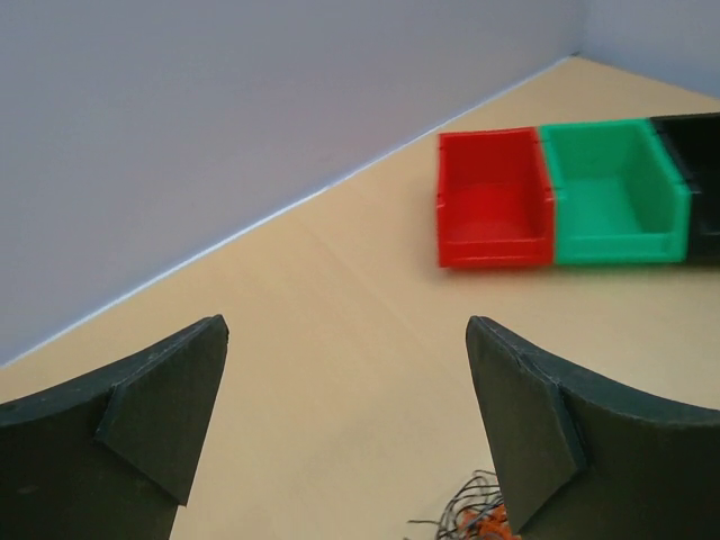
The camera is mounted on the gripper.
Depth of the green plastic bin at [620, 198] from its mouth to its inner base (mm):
75 millimeters
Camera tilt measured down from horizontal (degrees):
47 degrees
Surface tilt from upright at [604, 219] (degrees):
89 degrees
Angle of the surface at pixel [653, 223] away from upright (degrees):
2 degrees
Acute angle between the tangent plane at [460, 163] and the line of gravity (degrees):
4 degrees
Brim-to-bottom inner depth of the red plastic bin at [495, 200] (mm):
76 millimeters
